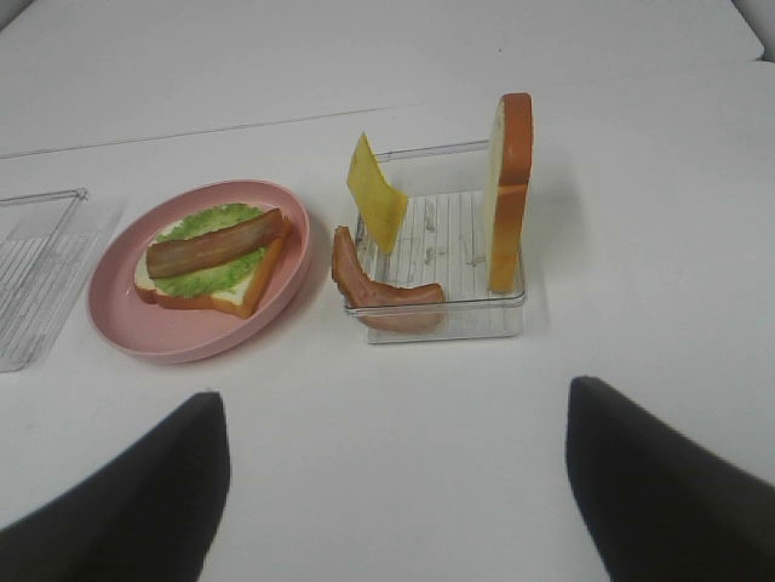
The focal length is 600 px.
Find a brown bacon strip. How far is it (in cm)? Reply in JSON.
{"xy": [171, 257], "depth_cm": 52.6}
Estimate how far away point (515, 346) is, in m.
0.444
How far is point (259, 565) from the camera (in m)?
0.374
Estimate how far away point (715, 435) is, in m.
0.375
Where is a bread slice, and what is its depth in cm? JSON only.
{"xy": [510, 154], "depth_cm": 40.1}
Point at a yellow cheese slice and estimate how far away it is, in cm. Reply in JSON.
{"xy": [380, 203], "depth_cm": 54.4}
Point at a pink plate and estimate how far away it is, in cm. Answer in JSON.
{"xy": [162, 336], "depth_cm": 50.7}
